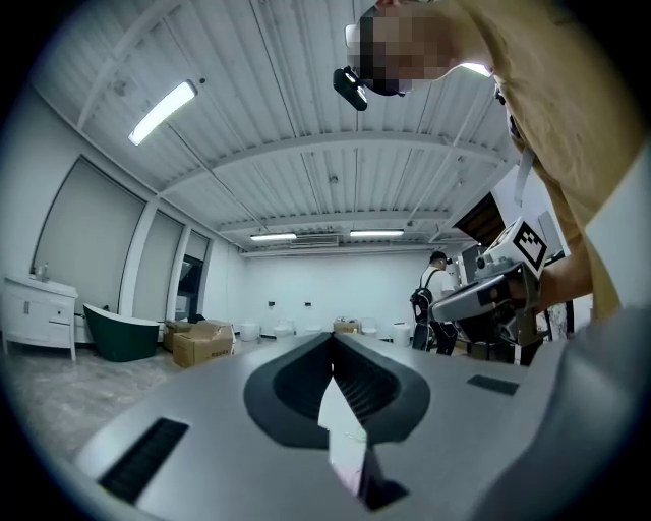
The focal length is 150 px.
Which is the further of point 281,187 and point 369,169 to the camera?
point 281,187

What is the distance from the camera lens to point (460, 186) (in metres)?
2.054

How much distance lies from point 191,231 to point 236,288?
6.796 ft

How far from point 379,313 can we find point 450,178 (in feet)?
11.432

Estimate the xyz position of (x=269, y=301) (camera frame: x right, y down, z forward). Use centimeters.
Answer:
(-178.6, 125.4, 429.8)

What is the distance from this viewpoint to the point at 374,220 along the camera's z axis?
299.0 cm

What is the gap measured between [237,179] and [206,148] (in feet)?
2.273

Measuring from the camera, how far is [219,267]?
3610mm

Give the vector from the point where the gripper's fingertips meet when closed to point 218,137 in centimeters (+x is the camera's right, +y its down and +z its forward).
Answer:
(-137.9, -155.5, 124.4)

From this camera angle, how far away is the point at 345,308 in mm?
4071

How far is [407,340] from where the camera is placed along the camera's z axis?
10.807 ft

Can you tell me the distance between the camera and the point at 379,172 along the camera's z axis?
2.073m

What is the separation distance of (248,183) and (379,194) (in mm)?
2262

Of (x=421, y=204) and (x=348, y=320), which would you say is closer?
(x=421, y=204)

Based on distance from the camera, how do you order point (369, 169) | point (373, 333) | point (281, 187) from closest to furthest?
point (369, 169), point (281, 187), point (373, 333)

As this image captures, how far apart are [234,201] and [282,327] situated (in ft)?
9.934

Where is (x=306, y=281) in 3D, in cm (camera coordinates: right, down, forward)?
(-65.4, 63.2, 436.5)

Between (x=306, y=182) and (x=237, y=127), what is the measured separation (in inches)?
49.53

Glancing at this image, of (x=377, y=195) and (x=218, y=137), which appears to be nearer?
(x=218, y=137)

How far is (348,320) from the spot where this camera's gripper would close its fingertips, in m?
4.010

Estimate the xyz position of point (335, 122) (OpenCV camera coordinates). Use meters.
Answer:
(0.063, -1.510, 1.368)

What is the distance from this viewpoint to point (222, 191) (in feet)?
7.535

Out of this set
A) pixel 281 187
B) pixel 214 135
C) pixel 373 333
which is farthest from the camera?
pixel 373 333

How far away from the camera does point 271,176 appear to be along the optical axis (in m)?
2.122

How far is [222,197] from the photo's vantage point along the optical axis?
2.449 m

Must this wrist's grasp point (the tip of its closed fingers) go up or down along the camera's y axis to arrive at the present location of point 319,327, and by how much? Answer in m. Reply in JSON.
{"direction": "down", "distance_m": 1.690}

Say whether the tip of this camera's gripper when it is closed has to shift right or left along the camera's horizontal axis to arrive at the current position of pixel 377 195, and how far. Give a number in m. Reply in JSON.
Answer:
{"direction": "right", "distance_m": 0.869}
